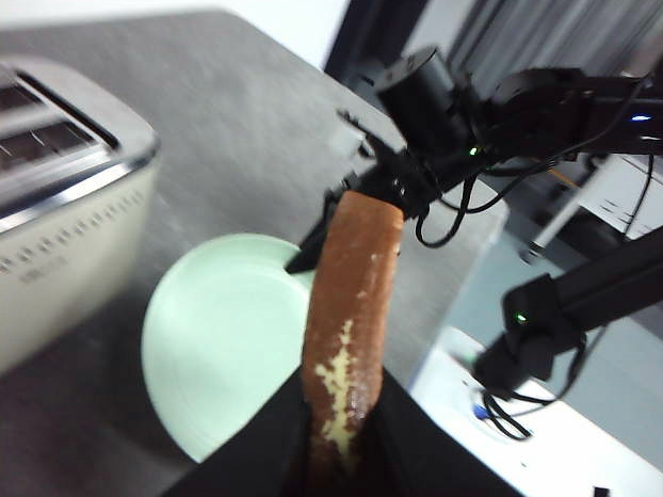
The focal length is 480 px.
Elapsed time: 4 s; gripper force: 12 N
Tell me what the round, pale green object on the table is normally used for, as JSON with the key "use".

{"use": "holding or serving food"}

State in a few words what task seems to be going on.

Moving bread with a robot gripper

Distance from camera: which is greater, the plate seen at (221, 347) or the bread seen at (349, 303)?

the plate

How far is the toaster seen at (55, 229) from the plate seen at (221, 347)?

160 mm

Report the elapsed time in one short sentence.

The elapsed time is 4 s.

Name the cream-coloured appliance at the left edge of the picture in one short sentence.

It is a toaster.

